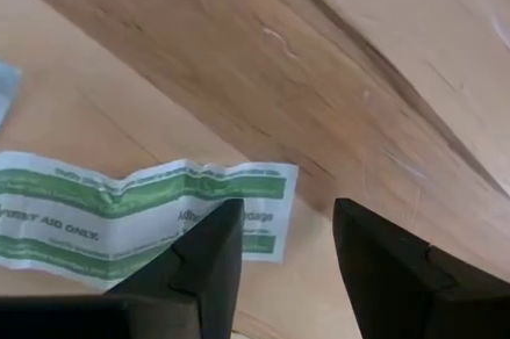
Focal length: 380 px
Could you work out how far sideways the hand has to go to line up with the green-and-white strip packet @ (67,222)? 5.9 centimetres to the left
